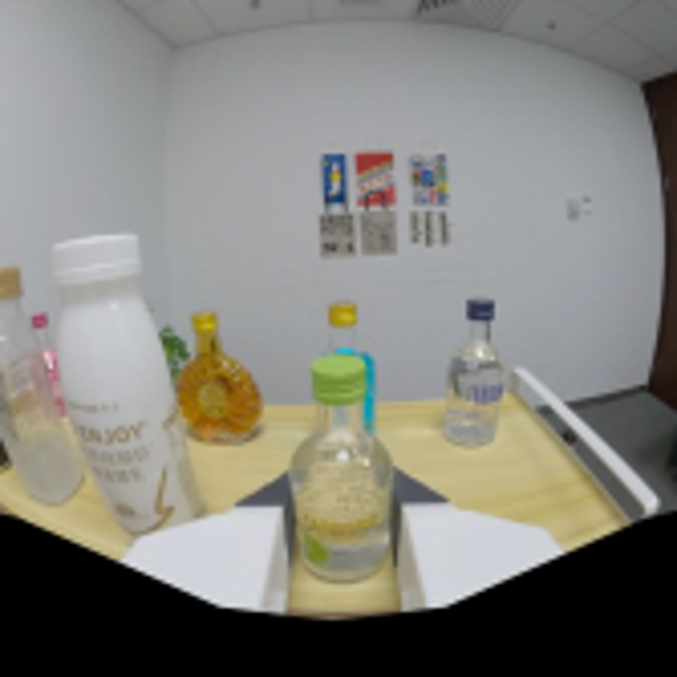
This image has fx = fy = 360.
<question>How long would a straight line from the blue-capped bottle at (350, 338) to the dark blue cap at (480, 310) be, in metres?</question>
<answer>0.08 m</answer>
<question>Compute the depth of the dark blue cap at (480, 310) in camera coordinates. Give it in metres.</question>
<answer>0.21 m</answer>
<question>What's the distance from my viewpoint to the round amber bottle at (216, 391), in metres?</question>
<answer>0.23 m</answer>
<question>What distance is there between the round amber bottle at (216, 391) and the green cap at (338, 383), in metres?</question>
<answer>0.15 m</answer>
